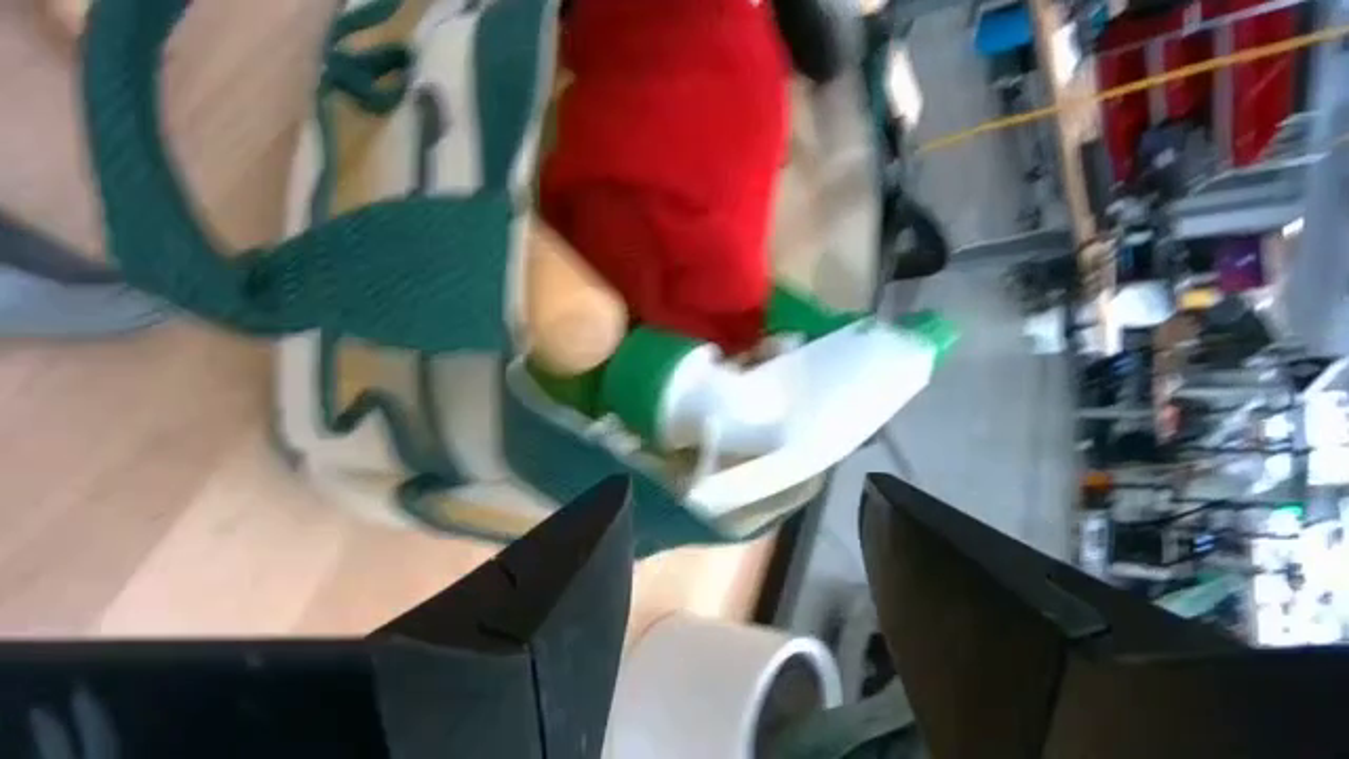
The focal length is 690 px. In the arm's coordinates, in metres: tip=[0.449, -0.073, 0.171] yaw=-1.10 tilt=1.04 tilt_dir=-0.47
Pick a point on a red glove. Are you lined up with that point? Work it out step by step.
Red glove: at (667, 157)
Going straight down, the gripper lands at: (517, 501)
Offset right in the picture ~ 0.019 m
Offset up in the picture ~ 0.078 m
Picture right, in the arm's axes = (cos(yaw), sin(yaw)) = (cos(-1.10), sin(-1.10)) = (0.454, -0.891)
Picture up, in the arm's axes = (-sin(yaw), cos(yaw)) = (0.891, 0.454)
Move = offset right * picture right + offset up * picture up = 0.019 * (0.454, -0.891) + 0.078 * (0.891, 0.454) = (0.078, 0.018) m
Goal = tip + move = (0.449, -0.073) + (0.078, 0.018) = (0.527, -0.055) m
Length of the move = sqrt(0.078**2 + 0.018**2) = 0.080 m
Lined up (within 0.02 m)? 0.080 >= 0.02, so no
